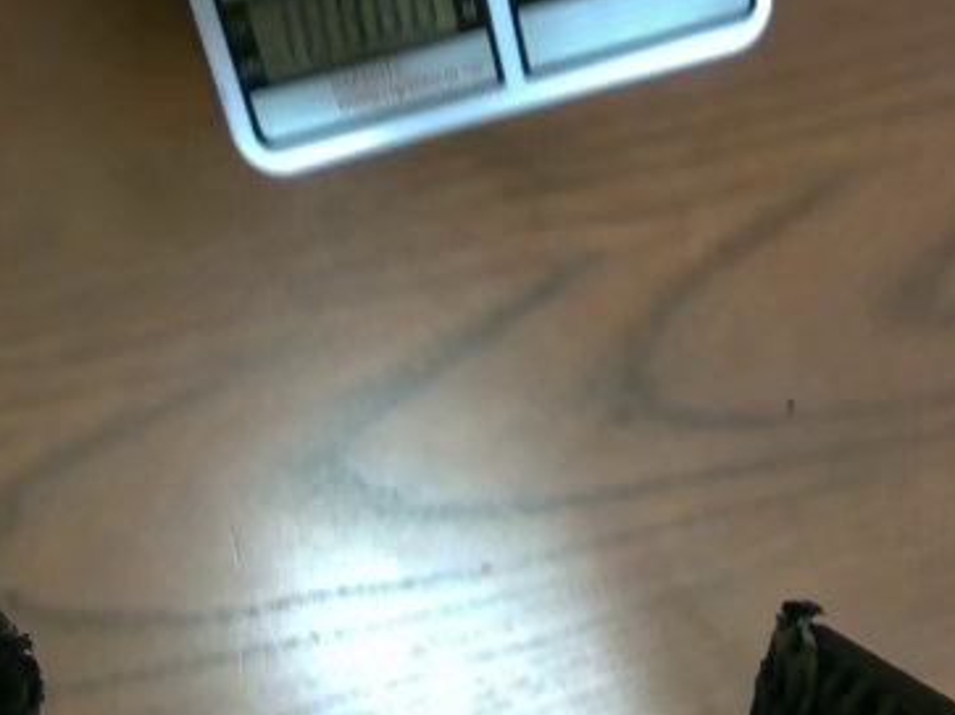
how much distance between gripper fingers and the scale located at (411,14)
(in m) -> ~0.176 metres
